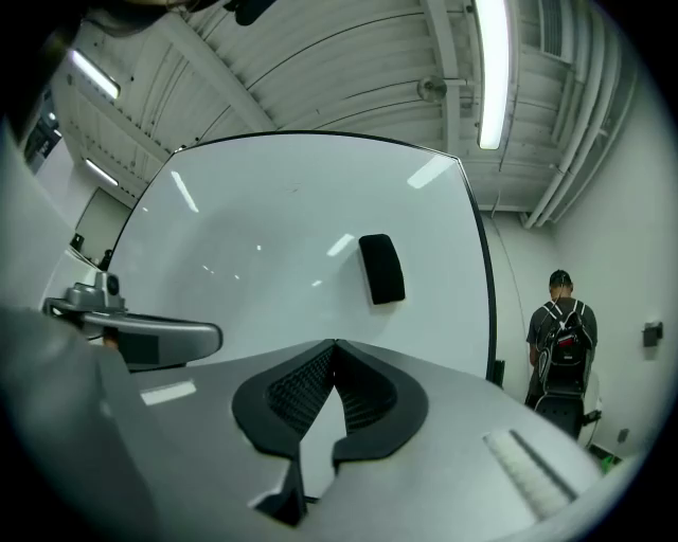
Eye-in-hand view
What is the depth value of pixel 462,291?
About 243 millimetres.
Which of pixel 281,126 and the eraser at 382,270 is the camera farther from?
Pixel 281,126.
At what distance from the camera does pixel 409,163 appear?
About 335 millimetres.
Camera distance of pixel 279,286?
About 246 millimetres.
What is the depth value of pixel 311,185?
About 308 millimetres.
